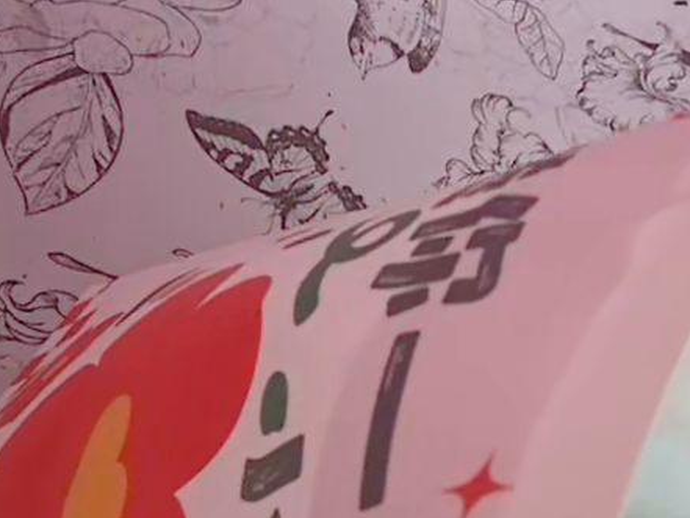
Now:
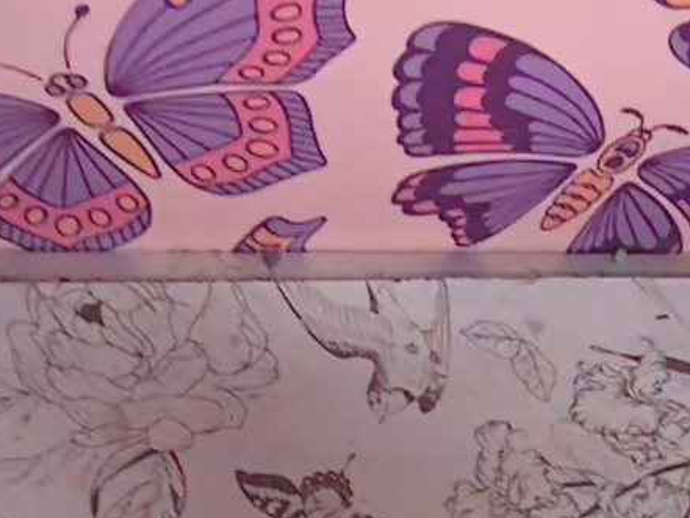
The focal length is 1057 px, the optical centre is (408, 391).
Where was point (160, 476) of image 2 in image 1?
[90, 103]
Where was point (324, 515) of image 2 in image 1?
[294, 179]
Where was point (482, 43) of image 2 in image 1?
out of view
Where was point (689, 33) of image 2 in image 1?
out of view
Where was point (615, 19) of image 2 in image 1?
out of view
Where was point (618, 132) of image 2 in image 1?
out of view
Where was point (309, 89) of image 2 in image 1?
out of view
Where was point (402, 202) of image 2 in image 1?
out of view
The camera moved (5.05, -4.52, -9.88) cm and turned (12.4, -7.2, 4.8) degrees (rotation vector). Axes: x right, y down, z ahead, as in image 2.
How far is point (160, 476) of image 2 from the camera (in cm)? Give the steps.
Match in image 1: (90, 103)
Lens distortion: small, but non-square pixels can throw off triangulation
Estimated depth: about 53.9 cm
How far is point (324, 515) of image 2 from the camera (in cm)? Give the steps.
Match in image 1: (294, 179)
Lens distortion: small, but non-square pixels can throw off triangulation
Estimated depth: about 55.8 cm
